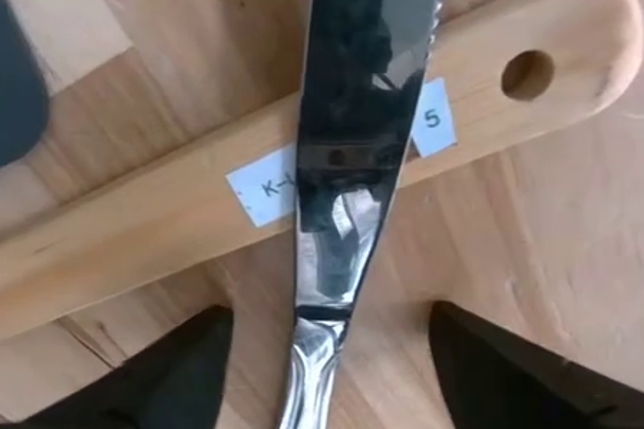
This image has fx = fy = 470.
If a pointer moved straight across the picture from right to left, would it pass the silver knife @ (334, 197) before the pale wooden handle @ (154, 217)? yes
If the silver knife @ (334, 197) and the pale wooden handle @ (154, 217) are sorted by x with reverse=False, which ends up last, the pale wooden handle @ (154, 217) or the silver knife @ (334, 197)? the silver knife
